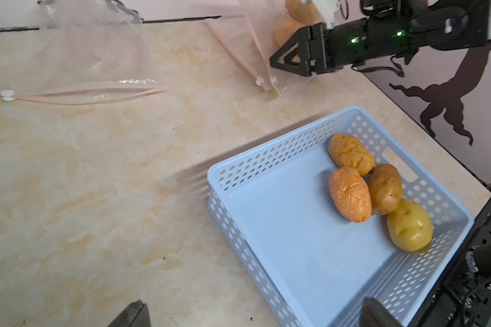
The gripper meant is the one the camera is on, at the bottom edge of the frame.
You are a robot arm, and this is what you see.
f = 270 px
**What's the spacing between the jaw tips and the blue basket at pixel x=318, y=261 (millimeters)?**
323

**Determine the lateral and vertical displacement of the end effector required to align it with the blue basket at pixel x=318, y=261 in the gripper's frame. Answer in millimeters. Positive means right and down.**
[99, 207]

